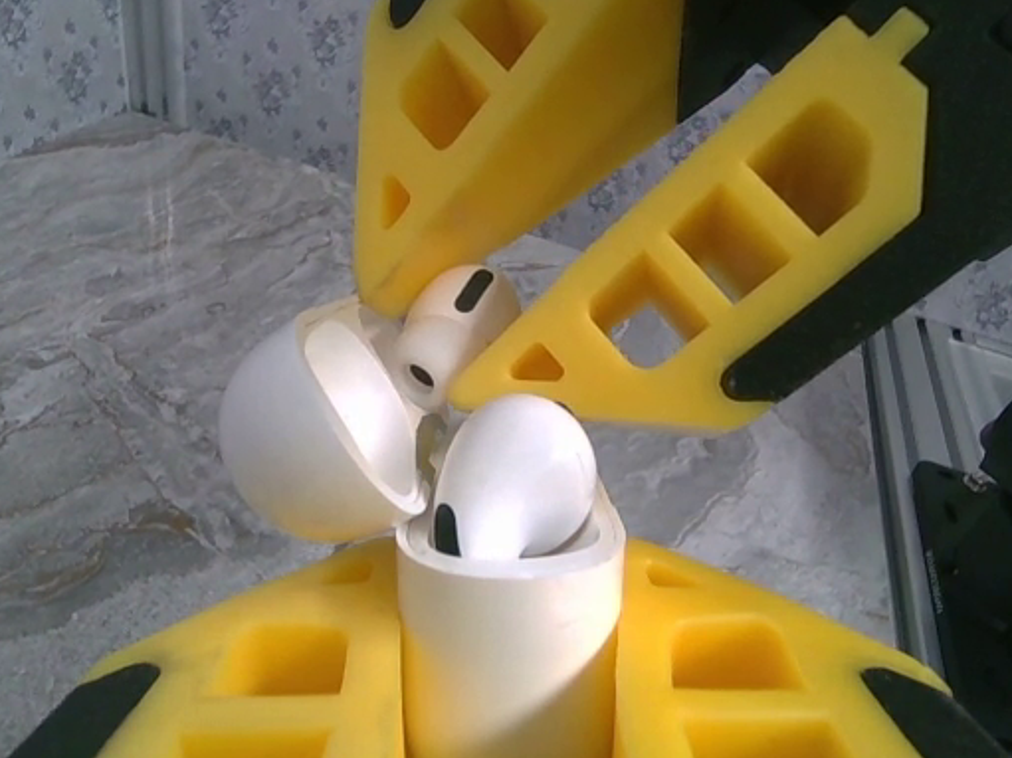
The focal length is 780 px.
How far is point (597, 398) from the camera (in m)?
0.087
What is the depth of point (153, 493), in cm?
38.5
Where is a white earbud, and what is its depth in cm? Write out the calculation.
Location: (513, 493)
Endpoints: (438, 476), (595, 476)
Size in the image = 595 − 438 = 157 px
Real size ≈ 1.5 cm
Depth = focal length × real size / size in the image = 780 × 1.5 / 157 = 7.5 cm
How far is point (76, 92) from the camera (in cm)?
72.9
